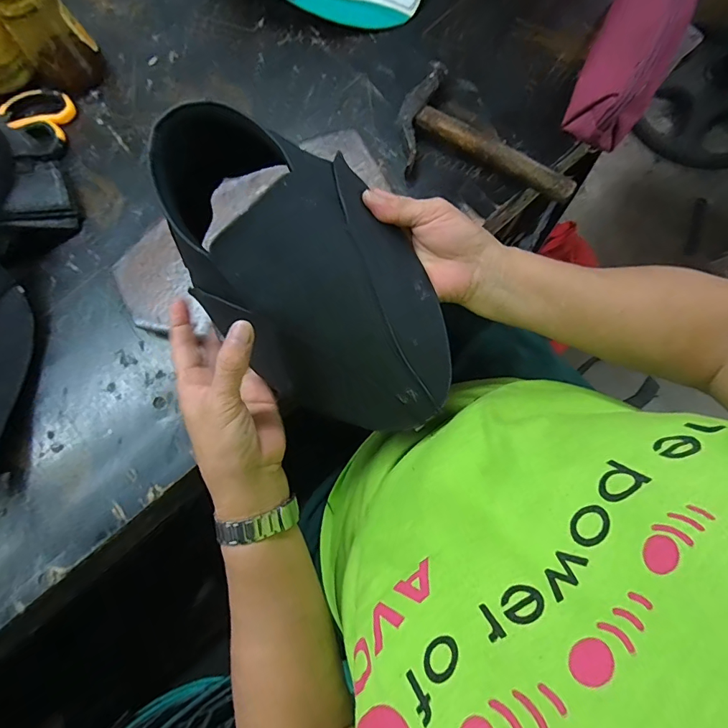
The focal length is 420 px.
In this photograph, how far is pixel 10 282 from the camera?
1.245 feet

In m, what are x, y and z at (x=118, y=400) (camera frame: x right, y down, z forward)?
(-0.225, 0.034, 0.388)

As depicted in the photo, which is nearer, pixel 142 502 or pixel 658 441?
pixel 658 441

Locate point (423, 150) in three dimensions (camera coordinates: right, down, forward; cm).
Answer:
(6.0, -21.8, 43.2)

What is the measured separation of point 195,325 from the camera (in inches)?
14.99

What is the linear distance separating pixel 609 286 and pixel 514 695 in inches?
10.85

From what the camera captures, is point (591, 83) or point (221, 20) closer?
point (591, 83)

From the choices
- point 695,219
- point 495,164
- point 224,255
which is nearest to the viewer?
point 224,255

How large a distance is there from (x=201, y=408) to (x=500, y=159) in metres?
0.353

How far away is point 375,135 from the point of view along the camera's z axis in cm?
43.7

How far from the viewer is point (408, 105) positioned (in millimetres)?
422

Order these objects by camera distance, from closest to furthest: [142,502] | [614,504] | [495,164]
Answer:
[614,504] < [142,502] < [495,164]

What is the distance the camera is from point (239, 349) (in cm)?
28.1

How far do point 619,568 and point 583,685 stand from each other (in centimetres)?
4.9

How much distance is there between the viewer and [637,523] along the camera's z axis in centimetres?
18.7

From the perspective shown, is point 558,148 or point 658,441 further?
point 558,148

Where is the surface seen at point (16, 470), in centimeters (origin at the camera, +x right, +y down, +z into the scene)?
(-30.8, 9.5, 37.5)

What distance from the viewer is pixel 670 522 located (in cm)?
17.7

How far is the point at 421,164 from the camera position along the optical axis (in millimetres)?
430

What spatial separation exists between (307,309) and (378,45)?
1.139 ft

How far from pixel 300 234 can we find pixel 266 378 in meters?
0.120

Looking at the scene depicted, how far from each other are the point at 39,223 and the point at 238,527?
0.344m

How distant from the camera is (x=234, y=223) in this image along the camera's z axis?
0.886 ft
